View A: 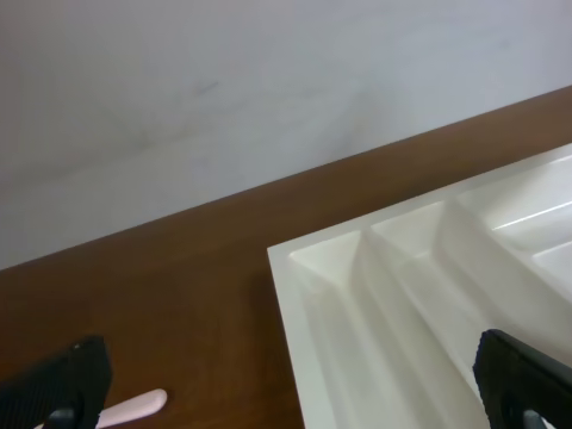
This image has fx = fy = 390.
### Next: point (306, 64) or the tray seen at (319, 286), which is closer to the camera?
the tray seen at (319, 286)

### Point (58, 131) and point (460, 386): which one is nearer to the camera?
point (460, 386)

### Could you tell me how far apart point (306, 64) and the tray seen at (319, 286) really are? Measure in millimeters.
335mm

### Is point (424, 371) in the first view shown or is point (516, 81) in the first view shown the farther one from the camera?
point (516, 81) in the first view shown

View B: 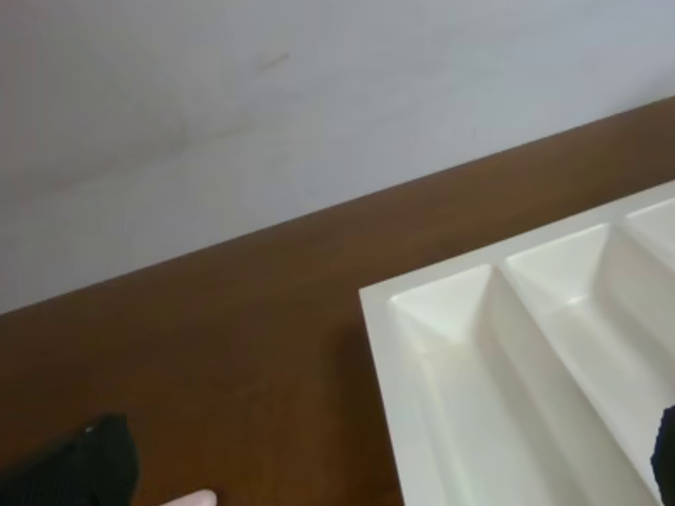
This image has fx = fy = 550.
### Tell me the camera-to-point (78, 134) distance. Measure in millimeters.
580mm

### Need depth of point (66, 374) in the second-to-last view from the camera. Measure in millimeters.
79mm

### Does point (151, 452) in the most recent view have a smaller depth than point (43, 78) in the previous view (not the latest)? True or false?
true

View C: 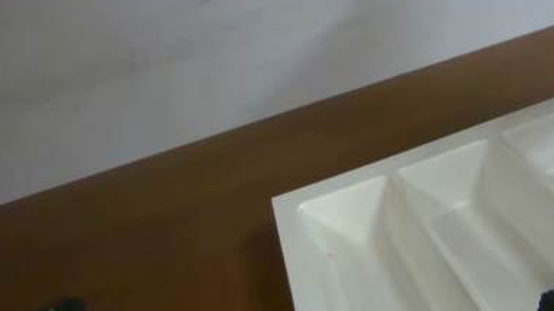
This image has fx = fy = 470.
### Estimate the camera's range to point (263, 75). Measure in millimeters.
597mm

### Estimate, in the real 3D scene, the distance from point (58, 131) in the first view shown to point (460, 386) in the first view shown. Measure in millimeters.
577mm

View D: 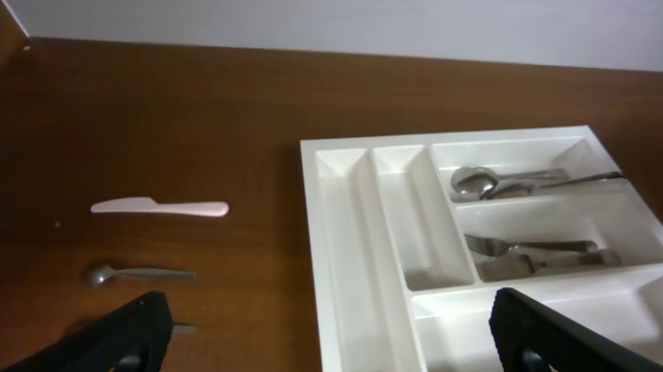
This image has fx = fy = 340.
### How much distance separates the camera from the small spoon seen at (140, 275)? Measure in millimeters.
390mm

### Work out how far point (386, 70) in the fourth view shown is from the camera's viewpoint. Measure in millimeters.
631mm

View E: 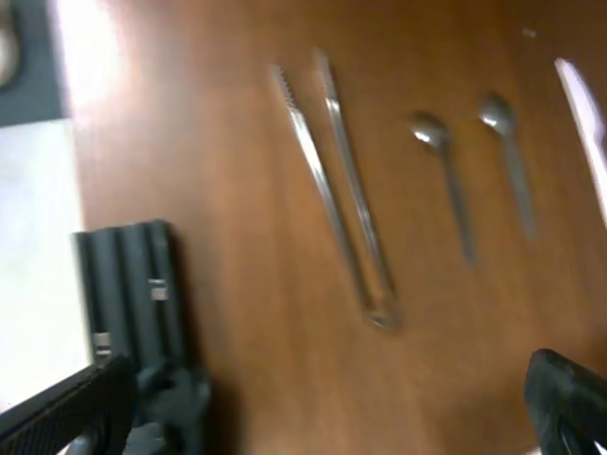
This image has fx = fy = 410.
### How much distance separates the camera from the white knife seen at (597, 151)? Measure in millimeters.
354mm

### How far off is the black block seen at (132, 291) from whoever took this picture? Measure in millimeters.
287mm

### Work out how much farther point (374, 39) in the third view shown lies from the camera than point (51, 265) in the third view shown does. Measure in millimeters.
100mm

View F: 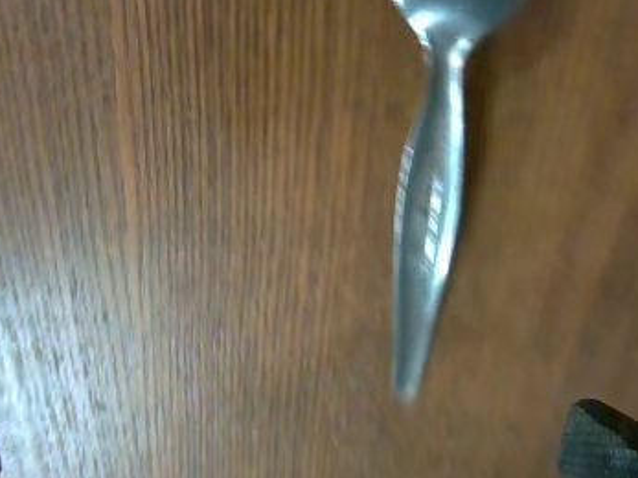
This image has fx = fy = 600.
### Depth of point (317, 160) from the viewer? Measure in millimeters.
127mm

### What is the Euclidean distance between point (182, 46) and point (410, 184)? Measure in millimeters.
55mm

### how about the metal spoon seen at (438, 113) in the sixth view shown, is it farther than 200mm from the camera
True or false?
false

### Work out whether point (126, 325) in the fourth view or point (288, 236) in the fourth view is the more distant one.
point (288, 236) in the fourth view

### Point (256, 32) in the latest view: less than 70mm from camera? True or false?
false

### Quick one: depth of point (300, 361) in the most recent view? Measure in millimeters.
151mm

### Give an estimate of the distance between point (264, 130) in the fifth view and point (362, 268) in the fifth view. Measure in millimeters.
134mm

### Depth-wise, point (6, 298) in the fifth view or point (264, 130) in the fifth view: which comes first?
point (264, 130) in the fifth view

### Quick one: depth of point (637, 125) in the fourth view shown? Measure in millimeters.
585mm

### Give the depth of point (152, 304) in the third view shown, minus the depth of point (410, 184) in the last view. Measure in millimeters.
254mm

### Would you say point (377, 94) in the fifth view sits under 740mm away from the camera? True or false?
true

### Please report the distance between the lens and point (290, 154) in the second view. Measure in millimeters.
595mm

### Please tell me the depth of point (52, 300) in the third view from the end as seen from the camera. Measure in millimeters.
369mm

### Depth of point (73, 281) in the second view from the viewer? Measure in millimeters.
653mm

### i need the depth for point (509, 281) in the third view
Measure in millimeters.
294mm

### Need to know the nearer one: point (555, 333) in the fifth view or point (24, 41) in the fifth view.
point (555, 333) in the fifth view

